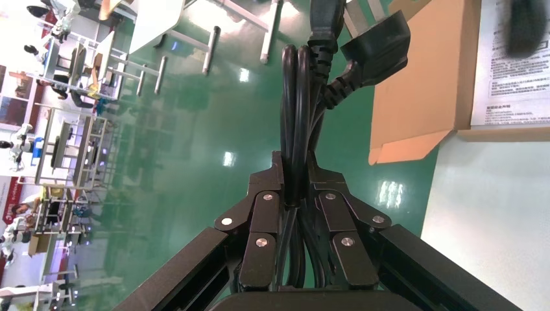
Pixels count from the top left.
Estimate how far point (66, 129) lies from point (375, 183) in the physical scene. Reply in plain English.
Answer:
Going straight from point (375, 183) to point (66, 129) covers 402.4 cm.
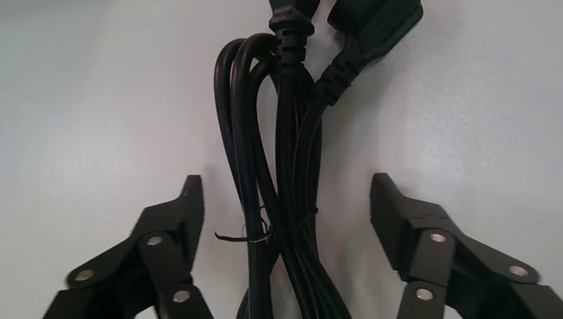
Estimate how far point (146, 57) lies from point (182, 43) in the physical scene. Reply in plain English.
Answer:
Going straight from point (182, 43) to point (146, 57) covers 1.9 cm.
